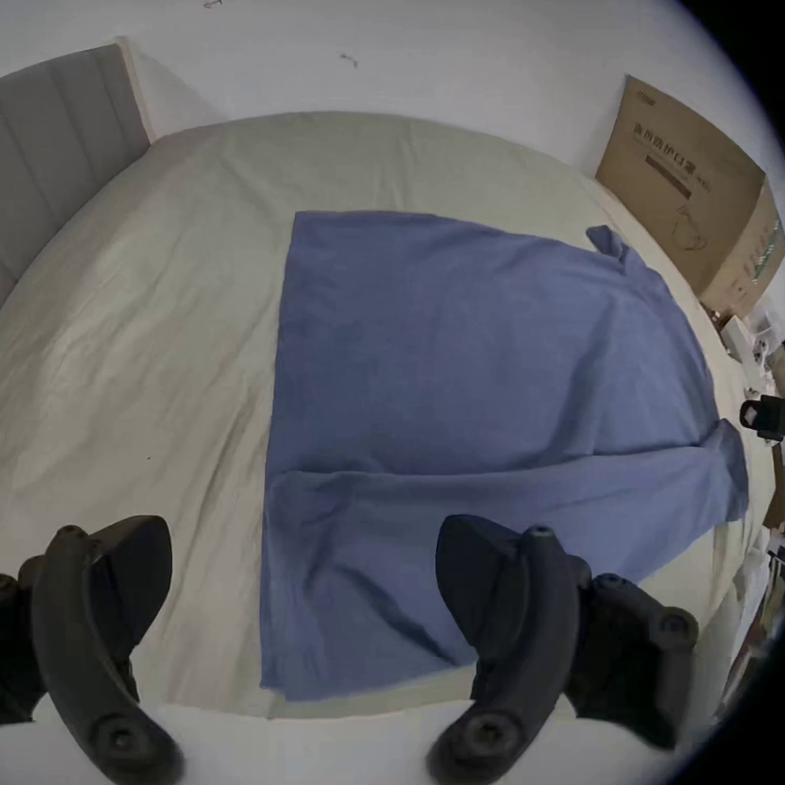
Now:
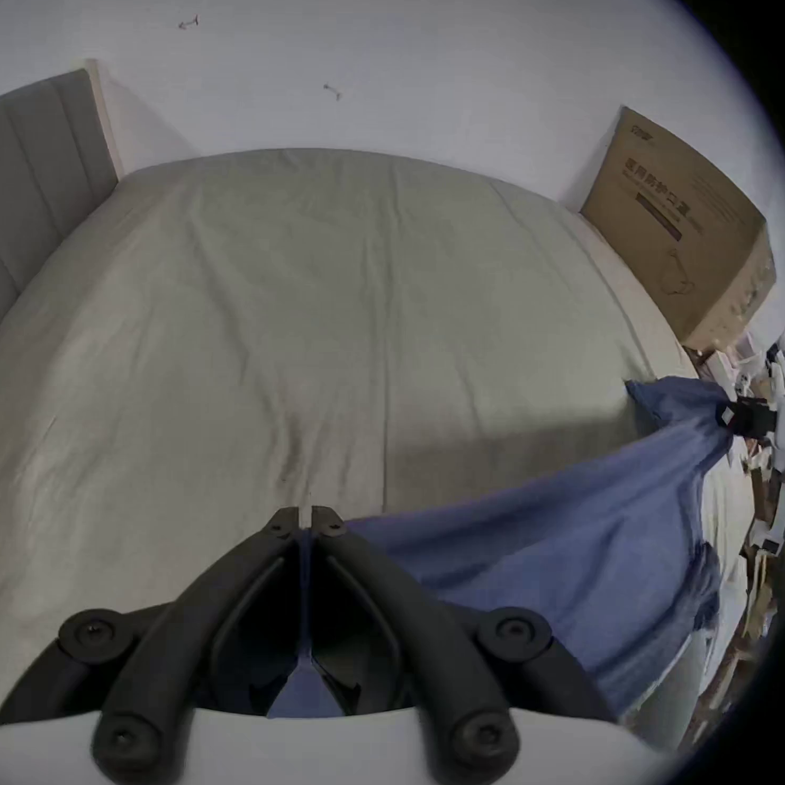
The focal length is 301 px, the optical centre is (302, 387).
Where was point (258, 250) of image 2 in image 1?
[289, 172]
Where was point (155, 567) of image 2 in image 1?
[178, 398]
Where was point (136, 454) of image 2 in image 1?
[172, 306]
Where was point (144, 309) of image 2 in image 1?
[185, 213]
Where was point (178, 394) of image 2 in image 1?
[217, 260]
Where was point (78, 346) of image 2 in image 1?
[119, 245]
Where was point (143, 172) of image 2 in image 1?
[174, 135]
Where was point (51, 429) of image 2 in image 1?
[87, 304]
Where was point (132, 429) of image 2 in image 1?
[171, 288]
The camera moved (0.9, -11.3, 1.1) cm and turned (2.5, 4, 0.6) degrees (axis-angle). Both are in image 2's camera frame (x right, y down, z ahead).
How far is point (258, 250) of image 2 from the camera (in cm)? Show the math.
Match in image 1: (289, 172)
Lens distortion: too large to triangulate
Estimated depth ≈ 35.4 cm
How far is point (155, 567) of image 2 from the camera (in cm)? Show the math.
Match in image 1: (178, 398)
Lens distortion: too large to triangulate
Estimated depth ≈ 17.6 cm
